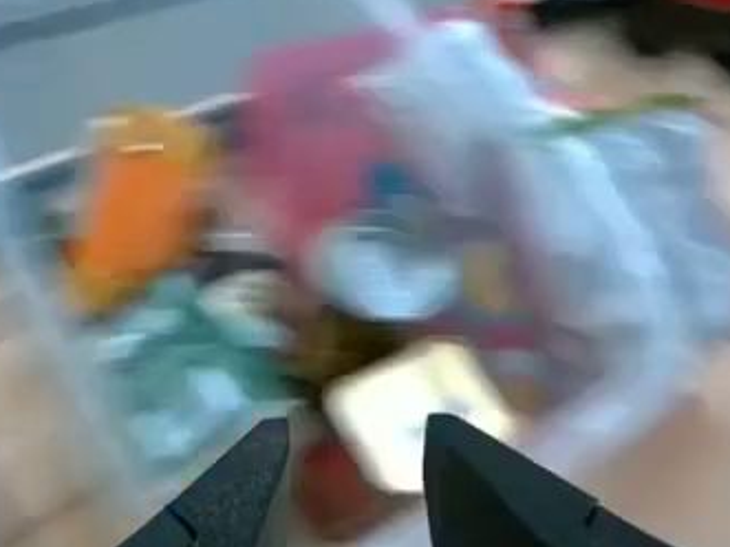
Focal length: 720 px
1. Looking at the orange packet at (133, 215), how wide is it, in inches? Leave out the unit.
2.2
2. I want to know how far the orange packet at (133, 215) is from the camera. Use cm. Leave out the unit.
29.8
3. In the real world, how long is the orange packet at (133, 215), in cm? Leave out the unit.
8.7
